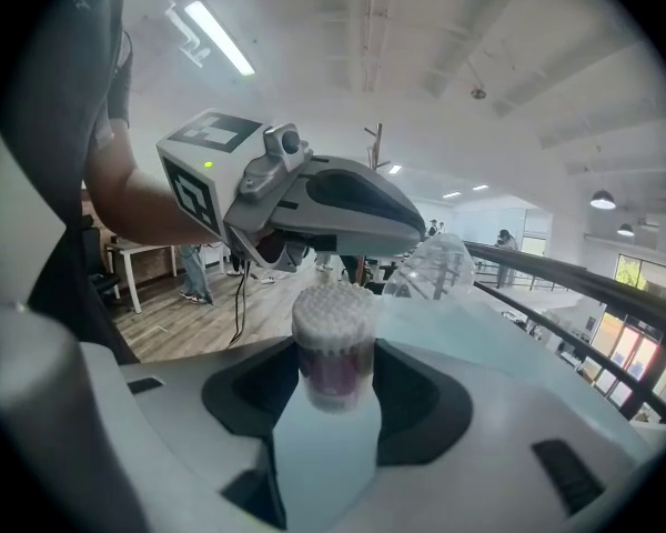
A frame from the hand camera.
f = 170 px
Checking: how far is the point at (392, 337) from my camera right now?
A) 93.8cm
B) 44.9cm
B)
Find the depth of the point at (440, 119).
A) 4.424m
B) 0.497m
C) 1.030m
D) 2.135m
D)
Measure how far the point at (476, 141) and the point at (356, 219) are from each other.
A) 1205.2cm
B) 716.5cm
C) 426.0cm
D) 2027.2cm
C)
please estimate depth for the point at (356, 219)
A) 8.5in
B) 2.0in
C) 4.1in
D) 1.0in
C)
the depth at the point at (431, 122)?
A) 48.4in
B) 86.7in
B)
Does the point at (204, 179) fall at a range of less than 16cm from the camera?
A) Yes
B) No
A)
